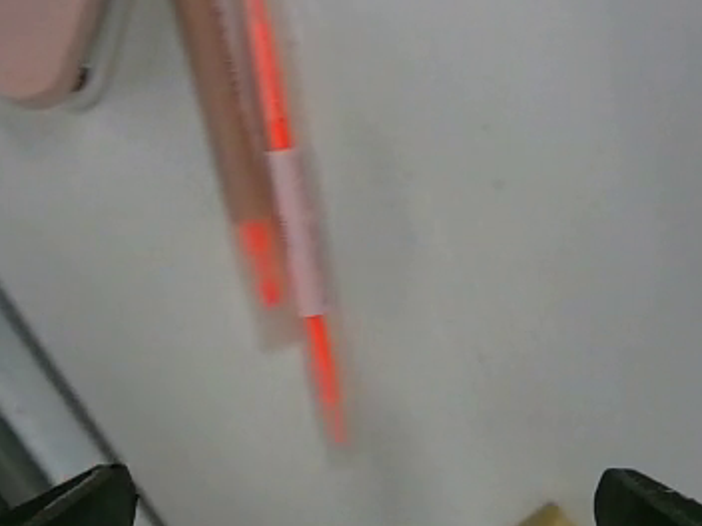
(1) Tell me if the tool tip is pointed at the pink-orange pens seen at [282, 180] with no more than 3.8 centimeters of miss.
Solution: yes
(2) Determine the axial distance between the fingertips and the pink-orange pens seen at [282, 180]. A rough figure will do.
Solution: 10 centimeters
